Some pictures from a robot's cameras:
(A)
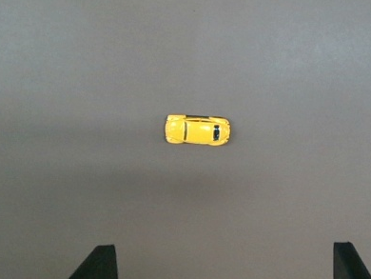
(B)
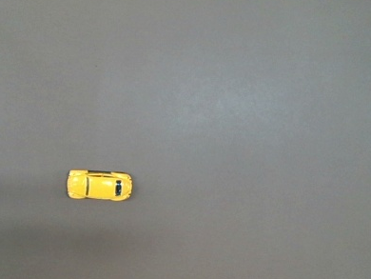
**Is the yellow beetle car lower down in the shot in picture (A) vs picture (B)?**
no

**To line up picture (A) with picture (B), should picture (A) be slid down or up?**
down

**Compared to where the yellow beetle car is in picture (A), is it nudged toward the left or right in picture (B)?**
left

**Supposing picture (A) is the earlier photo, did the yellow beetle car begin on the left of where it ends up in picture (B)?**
no

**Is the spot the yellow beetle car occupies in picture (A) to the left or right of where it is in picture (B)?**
right

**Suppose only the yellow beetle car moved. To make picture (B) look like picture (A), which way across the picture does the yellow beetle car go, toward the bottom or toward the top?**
toward the top

